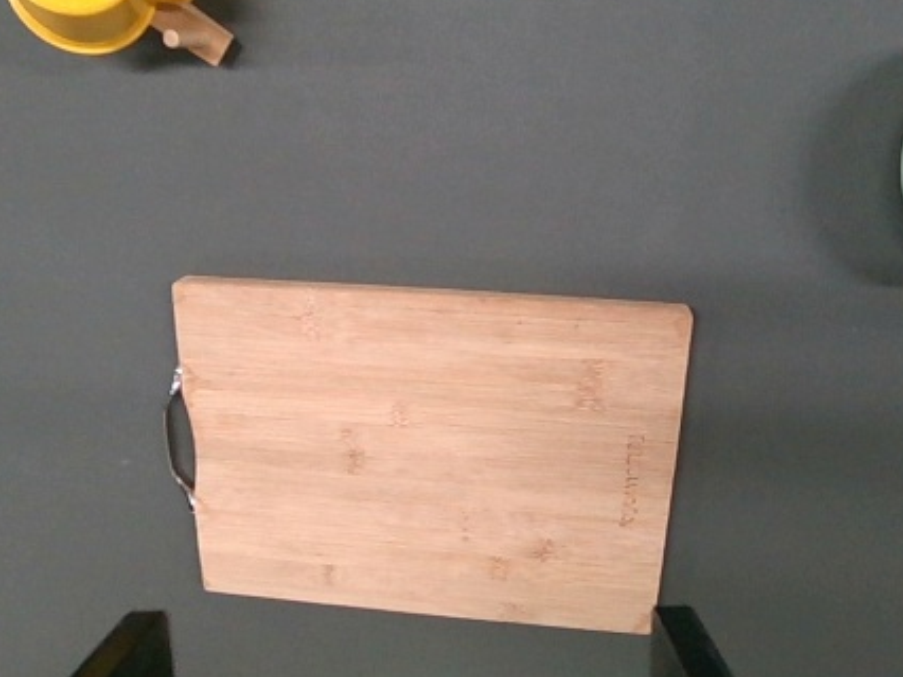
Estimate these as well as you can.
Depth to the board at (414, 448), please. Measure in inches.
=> 21.5 in
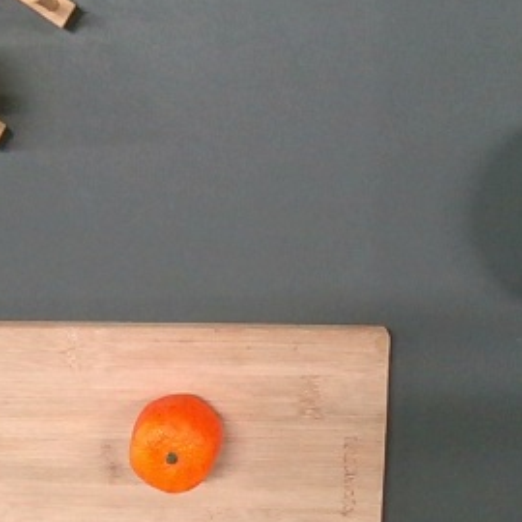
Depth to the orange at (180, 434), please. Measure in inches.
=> 20.7 in
